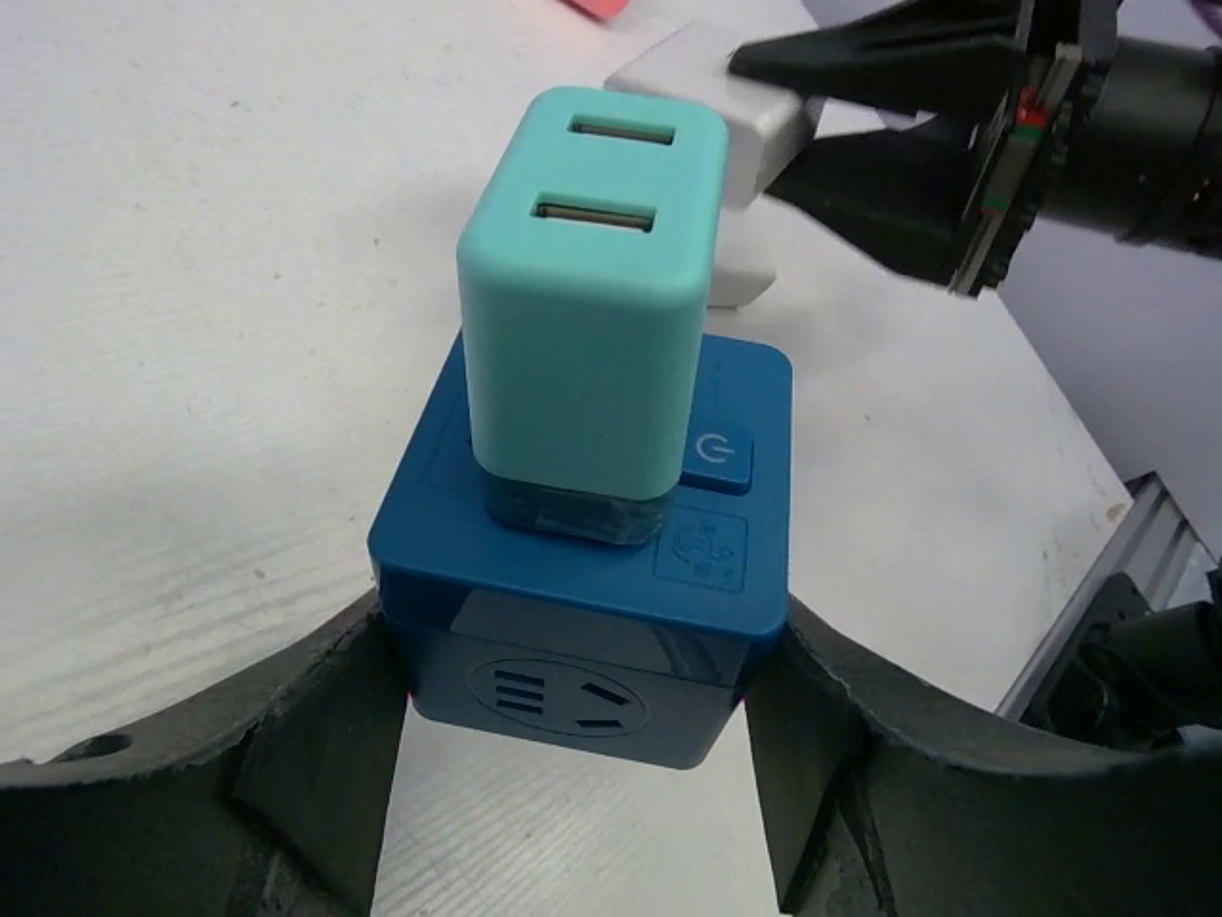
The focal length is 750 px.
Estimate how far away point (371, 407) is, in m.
0.25
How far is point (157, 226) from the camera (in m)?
0.23
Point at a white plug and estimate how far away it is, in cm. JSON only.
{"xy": [770, 125], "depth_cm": 21.3}
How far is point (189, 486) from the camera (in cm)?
20.7
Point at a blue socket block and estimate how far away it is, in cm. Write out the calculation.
Position in the image: (583, 644)
Opposite edges: (369, 546), (787, 553)
Span in the image = √((787 − 369)² + (553 − 546)²) = 418 px
Real span ≈ 5.8 cm
Depth = focal length × real span ÷ span in the image = 750 × 5.8 ÷ 418 = 10.4 cm
